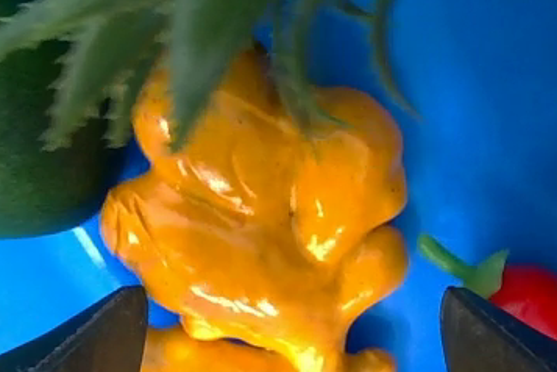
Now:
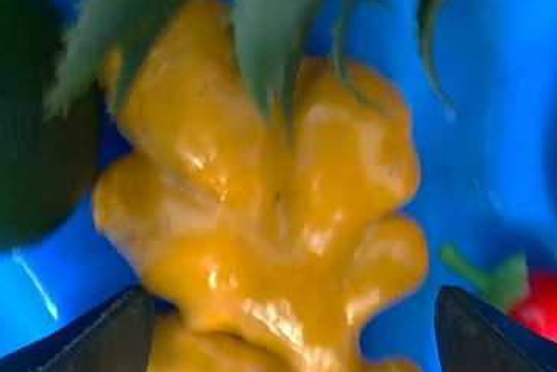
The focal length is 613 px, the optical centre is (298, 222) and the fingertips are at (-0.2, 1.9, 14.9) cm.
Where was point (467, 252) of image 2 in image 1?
[453, 246]
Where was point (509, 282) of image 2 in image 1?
[488, 275]
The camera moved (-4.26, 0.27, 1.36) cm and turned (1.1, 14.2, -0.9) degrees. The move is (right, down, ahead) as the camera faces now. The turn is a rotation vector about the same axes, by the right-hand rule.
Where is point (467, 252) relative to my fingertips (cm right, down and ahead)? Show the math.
Match in image 1: (453, 246)
Lens distortion: small
Corrected for the turn = (453, 246) rotated by (-1.1, -14.2, 0.9) degrees = (297, 258)
Parallax in x = 297 - 467 = -170 px
Pixels from centre = 297 - 298 = -1 px
Depth = (focal length · move right - pixels from centre · move ahead) / parallax = (613 · (-4.26) - (-1) · 1.36) / (-170) = (-2611.38 - (-1.36)) / (-170) = -2610.02 / (-170) = 15.4 cm
Right of the camera = (x - centre x) · depth / focal length = (467 - 298) · 15.4 / 613 = 4.2 cm
Down from the camera = (y - centre y) · depth / focal length = (252 - 222) · 15.4 / 613 = 0.8 cm
Offset = (right, down, depth) - fingertips = (4.2, 0.8, 15.4) - (-0.2, 1.9, 14.9) = (4.4, -1.1, 0.5) cm
If I closed now, would that point be between the fingertips? maybe
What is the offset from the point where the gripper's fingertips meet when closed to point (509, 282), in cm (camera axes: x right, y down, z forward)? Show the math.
Match in image 1: (488, 275)
Lens distortion: small
Corrected for the turn = (488, 275) rotated by (-1.1, -14.2, 0.9) degrees = (330, 286)
Parallax in x = 330 - 509 = -179 px
Pixels from centre = 330 - 298 = 32 px
Depth = (focal length · move right - pixels from centre · move ahead) / parallax = (613 · (-4.26) - 32 · 1.36) / (-179) = (-2611.38 - 43.52) / (-179) = -2654.9 / (-179) = 14.8 cm
Right of the camera = (x - centre x) · depth / focal length = (509 - 298) · 14.8 / 613 = 5.1 cm
Down from the camera = (y - centre y) · depth / focal length = (282 - 222) · 14.8 / 613 = 1.4 cm
Offset = (right, down, depth) - fingertips = (5.1, 1.4, 14.8) - (-0.2, 1.9, 14.9) = (5.3, -0.5, -0.1) cm
If I closed now, would that point be between the fingertips? no
